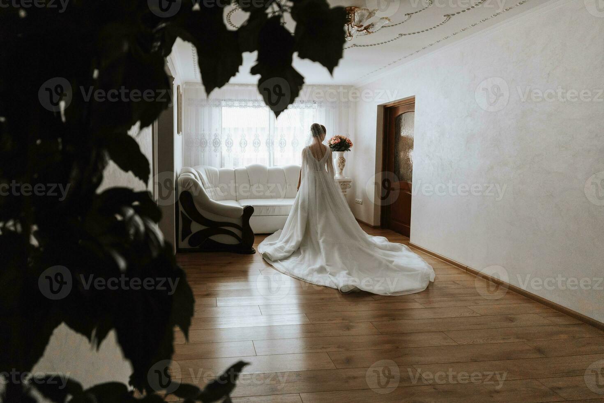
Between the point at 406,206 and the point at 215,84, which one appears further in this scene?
the point at 406,206

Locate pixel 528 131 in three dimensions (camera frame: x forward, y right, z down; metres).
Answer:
(3.64, 1.94, -0.60)

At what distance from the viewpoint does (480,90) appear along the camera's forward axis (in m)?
4.21

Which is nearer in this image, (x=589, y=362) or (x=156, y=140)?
(x=589, y=362)

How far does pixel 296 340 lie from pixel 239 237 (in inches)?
106

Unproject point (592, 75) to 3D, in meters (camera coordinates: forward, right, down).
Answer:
(3.05, 2.08, -0.90)

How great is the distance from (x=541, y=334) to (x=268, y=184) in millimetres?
5126

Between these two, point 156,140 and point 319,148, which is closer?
point 156,140

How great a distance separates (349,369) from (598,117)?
8.11 ft

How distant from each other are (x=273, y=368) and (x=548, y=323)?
2090mm

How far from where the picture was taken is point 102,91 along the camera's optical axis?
0.39 m

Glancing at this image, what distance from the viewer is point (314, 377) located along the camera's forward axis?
7.43 ft

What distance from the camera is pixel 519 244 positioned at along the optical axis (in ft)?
12.3

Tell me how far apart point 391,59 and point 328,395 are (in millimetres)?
4654

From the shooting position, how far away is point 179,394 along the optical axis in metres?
0.50

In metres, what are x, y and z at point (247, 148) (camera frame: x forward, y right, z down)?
(7.69, -0.99, -0.96)

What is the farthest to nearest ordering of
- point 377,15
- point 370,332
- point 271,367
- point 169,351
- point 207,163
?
point 207,163 > point 377,15 > point 370,332 > point 271,367 > point 169,351

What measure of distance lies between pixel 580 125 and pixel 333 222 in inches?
96.1

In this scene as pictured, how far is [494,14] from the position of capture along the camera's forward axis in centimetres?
367

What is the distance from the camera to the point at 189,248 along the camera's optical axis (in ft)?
17.3

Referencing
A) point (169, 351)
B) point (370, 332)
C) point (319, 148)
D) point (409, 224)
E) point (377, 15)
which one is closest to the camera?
point (169, 351)

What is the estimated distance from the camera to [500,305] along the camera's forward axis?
11.3 ft

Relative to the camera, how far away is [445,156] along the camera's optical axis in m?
4.86
